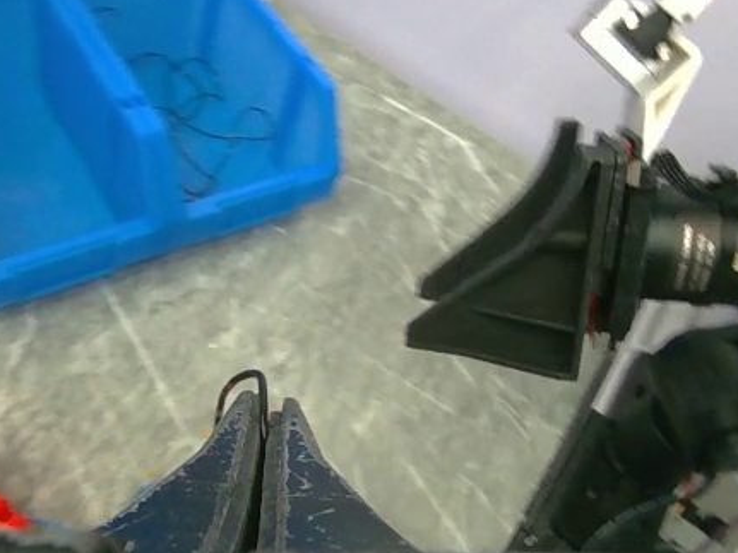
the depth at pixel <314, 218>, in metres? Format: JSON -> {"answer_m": 0.638}
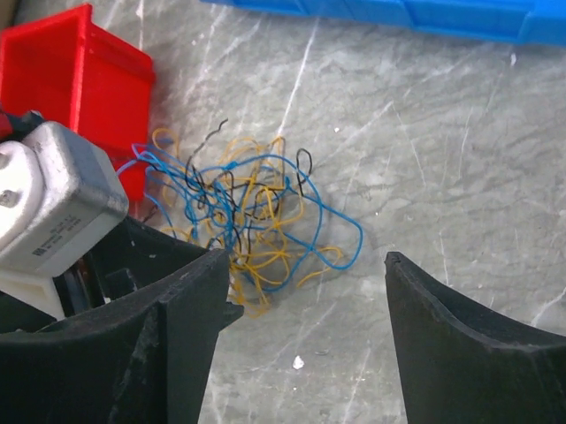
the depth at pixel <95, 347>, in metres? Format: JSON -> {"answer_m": 0.066}
